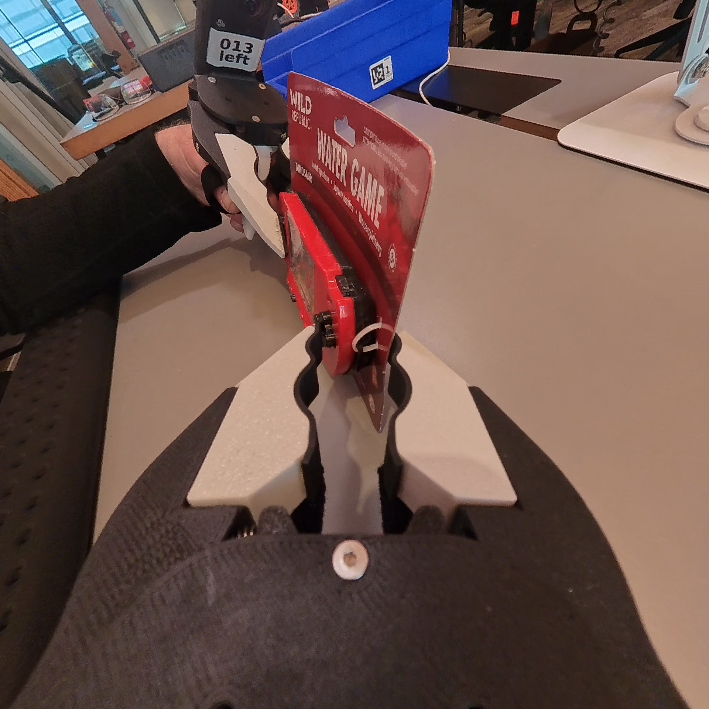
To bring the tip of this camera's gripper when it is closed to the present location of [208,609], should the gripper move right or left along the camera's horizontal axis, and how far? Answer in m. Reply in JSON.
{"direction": "left", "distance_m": 0.022}

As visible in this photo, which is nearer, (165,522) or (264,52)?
(165,522)

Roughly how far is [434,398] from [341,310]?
60 millimetres

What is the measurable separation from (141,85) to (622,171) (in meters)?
0.90

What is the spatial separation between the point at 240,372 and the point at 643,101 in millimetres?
468

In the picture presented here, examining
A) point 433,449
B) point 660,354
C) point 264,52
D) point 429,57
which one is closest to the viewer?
point 433,449

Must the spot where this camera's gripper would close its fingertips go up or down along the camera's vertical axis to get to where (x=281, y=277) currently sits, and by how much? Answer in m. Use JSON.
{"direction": "up", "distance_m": 0.063}

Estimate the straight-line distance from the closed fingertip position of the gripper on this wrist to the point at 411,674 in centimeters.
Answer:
12.7

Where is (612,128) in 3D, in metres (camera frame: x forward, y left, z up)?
(0.285, -0.247, 0.217)

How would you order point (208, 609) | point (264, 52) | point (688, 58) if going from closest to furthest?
point (208, 609), point (688, 58), point (264, 52)

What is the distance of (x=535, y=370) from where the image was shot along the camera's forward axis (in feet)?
0.59

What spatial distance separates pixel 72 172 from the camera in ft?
11.94

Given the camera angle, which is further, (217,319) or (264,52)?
(264,52)

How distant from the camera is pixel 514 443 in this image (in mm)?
75

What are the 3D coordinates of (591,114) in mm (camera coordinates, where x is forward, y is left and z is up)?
(308, -245, 249)

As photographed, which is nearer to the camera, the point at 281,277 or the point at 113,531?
the point at 113,531

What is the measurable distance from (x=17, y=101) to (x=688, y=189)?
5.69 m

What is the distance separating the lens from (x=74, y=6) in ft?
11.54

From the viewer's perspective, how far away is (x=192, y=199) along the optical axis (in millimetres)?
305

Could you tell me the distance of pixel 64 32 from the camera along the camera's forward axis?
3.64 m

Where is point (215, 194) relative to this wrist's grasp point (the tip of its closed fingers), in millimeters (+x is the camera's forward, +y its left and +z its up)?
(105, 121, 124)

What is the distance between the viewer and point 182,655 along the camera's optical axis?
0.131 ft

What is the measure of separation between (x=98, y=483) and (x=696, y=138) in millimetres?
538

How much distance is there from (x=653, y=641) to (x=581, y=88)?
508 millimetres

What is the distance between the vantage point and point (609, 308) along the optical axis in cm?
18.8

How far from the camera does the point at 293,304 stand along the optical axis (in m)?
0.27

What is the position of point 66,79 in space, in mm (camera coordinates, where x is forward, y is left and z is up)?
(3726, 3605, 3443)
